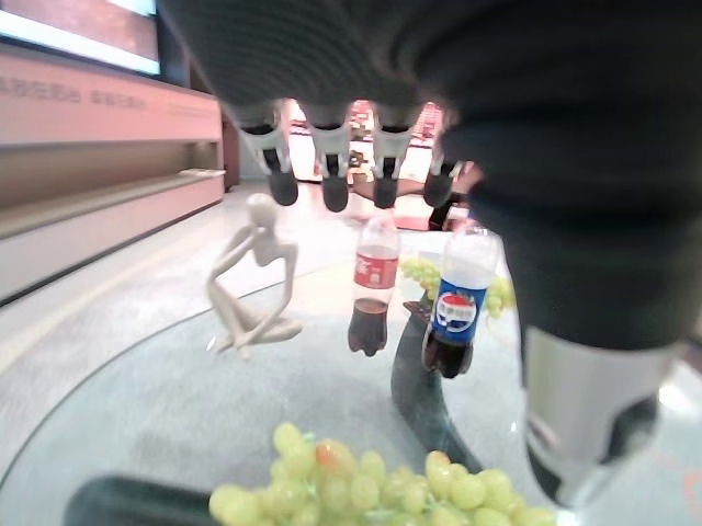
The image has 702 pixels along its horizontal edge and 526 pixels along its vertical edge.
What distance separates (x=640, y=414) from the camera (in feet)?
0.182

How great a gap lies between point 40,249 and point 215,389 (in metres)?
1.197

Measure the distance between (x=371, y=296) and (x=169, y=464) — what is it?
265 mm

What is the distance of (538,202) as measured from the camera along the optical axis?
0.047 m

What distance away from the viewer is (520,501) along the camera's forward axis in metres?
0.237

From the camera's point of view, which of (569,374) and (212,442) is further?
(212,442)

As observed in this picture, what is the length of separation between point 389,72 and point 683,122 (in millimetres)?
44

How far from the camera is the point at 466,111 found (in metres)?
0.050

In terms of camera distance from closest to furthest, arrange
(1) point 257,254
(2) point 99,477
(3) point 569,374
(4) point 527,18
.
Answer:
(4) point 527,18 < (3) point 569,374 < (2) point 99,477 < (1) point 257,254

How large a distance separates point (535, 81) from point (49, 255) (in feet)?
5.199

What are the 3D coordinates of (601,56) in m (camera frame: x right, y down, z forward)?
(0.025, -0.023, 0.035)

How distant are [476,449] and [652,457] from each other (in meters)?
0.195

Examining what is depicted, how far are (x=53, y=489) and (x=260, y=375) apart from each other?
0.199 m

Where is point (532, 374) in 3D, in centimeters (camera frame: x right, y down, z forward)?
(3.3, 1.7, 6.5)

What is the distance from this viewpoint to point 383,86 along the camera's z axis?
2.73 inches

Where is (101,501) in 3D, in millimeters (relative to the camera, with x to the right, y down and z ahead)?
(-203, 173, 272)

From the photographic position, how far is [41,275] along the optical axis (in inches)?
45.98

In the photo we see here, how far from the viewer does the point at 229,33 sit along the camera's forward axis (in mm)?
55

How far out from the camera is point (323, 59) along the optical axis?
62 mm

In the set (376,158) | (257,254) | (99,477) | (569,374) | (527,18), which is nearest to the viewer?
(527,18)

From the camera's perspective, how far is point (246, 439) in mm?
337

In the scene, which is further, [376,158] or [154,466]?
[154,466]
